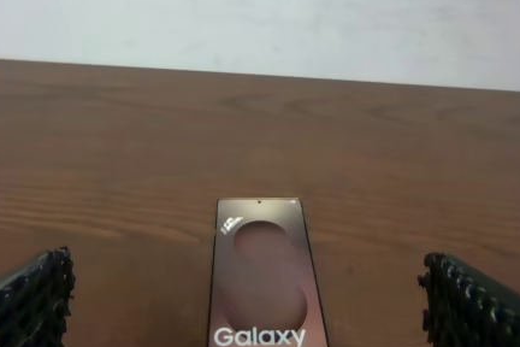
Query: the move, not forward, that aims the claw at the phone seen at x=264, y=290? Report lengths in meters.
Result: right 0.005 m, down 0.147 m
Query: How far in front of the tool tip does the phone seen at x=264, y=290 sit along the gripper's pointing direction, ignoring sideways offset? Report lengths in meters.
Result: approx. 0.128 m
